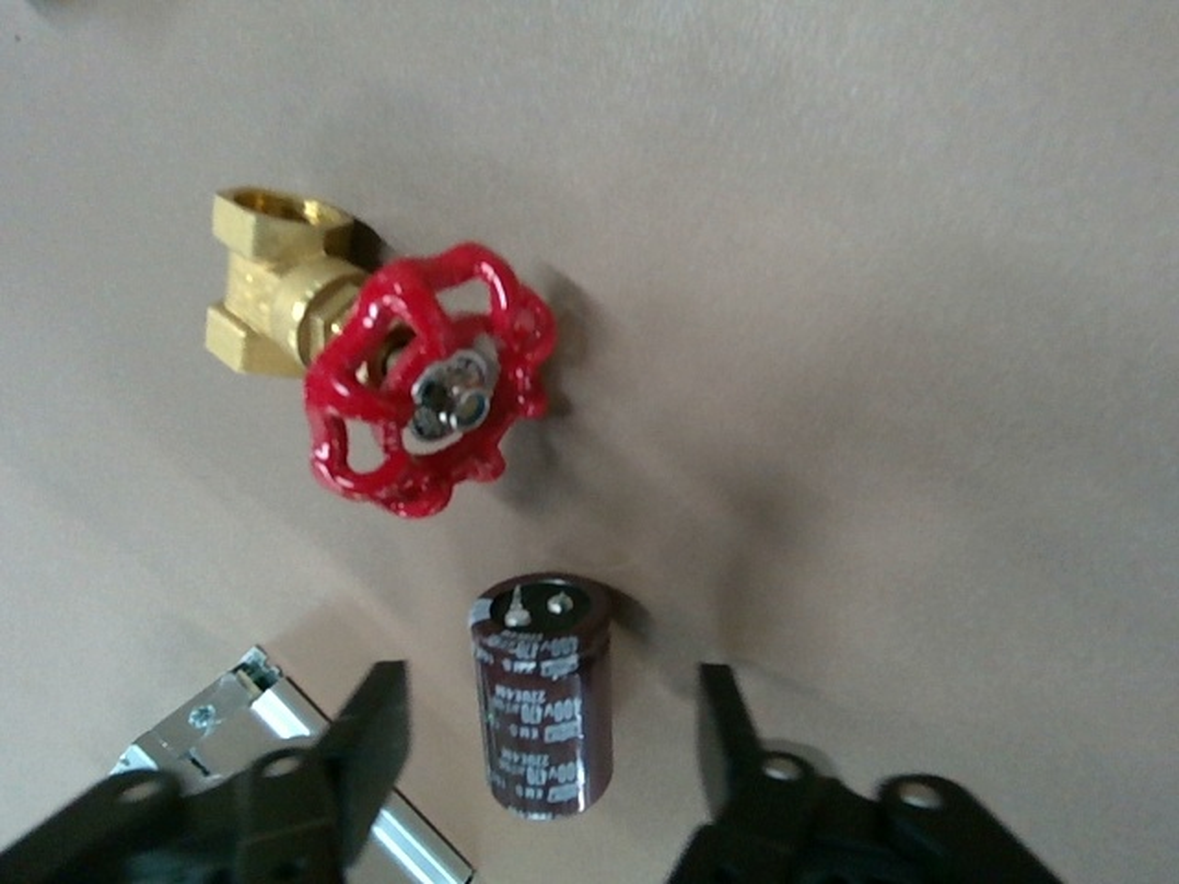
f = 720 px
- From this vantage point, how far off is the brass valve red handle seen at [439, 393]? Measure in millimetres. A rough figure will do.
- 117mm
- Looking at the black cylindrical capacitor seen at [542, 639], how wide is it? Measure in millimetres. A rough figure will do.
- 27mm
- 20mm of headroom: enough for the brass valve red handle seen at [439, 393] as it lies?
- no
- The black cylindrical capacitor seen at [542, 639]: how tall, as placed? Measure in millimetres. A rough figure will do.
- 29mm
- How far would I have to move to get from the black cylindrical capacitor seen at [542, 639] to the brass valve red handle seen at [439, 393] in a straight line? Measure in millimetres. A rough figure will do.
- 55mm
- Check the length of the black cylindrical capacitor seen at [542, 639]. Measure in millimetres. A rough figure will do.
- 52mm
